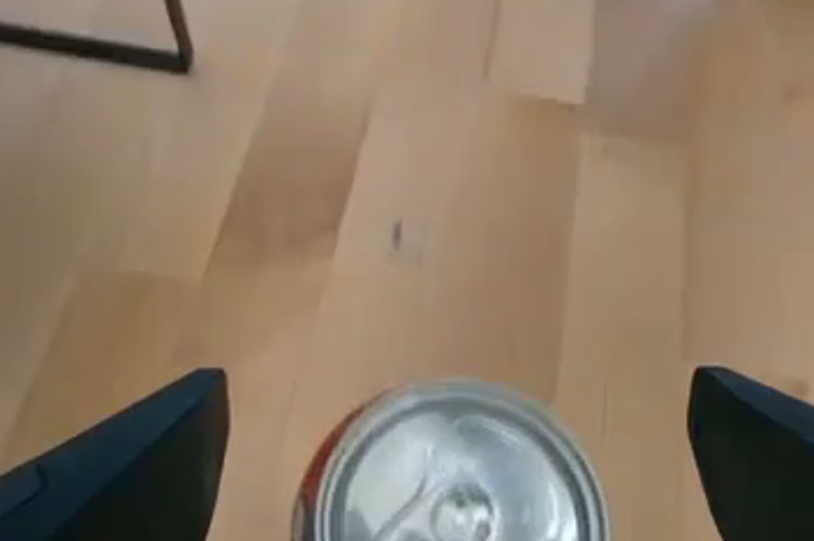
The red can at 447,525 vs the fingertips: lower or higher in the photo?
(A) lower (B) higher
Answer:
A
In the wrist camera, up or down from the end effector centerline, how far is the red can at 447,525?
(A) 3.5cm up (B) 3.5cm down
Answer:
B
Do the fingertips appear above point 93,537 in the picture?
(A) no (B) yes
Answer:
B
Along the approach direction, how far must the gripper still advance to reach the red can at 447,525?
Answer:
1.6cm
